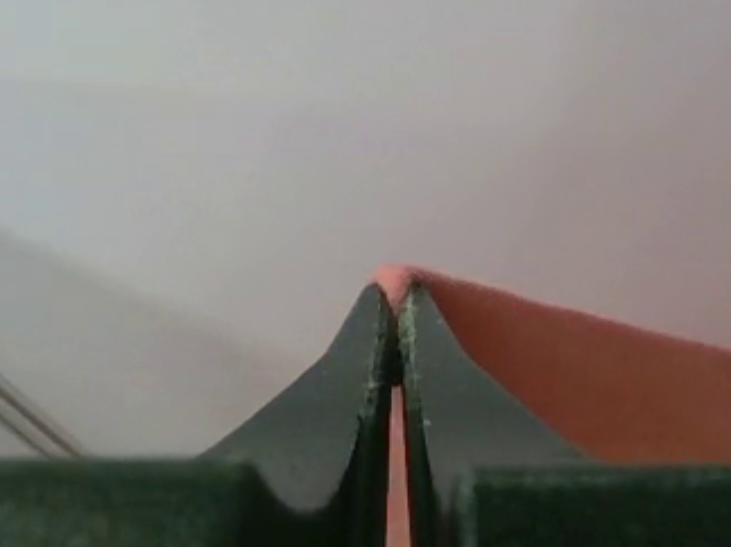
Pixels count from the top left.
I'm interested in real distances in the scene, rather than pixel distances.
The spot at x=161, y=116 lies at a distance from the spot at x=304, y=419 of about 62.7 centimeters.
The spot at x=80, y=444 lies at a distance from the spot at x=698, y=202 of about 75.3 centimeters.
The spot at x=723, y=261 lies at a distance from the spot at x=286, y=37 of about 35.7 centimeters.
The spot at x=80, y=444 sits 104.5 centimeters from the camera.
